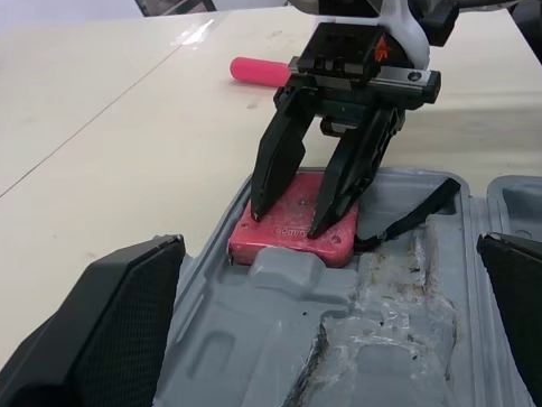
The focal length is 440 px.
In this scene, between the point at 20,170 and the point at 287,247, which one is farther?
the point at 20,170

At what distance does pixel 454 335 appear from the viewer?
158 millimetres

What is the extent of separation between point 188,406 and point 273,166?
115mm

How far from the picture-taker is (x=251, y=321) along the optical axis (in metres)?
0.189

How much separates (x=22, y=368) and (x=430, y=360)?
14.7 centimetres

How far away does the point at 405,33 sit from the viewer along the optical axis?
0.692 feet

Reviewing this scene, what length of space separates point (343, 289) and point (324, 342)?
0.025m

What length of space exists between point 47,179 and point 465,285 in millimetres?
309

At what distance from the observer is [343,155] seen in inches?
8.10

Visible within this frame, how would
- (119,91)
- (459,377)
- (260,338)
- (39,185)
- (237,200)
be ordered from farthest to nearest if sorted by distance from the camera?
(119,91) > (39,185) > (237,200) > (260,338) > (459,377)

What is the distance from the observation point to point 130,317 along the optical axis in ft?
0.236

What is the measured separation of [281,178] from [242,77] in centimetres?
22.9

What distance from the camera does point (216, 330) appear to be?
0.188 metres

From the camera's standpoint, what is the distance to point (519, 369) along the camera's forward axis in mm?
84

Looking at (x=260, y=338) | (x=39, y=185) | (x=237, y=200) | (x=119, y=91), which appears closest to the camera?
(x=260, y=338)

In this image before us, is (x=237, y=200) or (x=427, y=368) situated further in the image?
(x=237, y=200)

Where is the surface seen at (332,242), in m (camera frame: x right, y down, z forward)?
(0.028, 0.018, 0.202)

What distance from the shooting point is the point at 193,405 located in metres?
0.161

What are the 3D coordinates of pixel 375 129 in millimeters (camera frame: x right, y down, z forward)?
(50, -36, 210)

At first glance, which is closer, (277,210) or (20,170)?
(277,210)

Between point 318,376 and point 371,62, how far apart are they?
0.141m

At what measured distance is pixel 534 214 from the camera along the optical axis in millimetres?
208

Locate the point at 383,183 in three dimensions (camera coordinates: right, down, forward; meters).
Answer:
(0.059, -0.011, 0.231)
